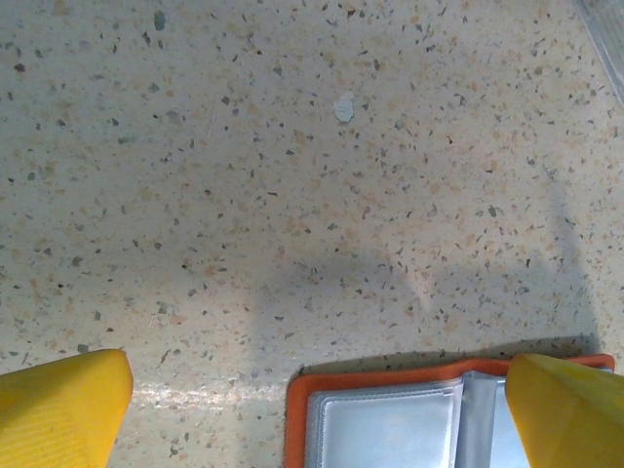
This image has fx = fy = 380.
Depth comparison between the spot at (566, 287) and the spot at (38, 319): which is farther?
the spot at (566, 287)
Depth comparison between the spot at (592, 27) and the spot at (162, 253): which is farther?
the spot at (592, 27)
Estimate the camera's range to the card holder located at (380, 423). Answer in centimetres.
13.9 centimeters
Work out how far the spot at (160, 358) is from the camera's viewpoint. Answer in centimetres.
12.7 centimeters
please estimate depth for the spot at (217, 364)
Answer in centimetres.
13.2 centimeters
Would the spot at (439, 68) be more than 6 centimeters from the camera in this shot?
yes
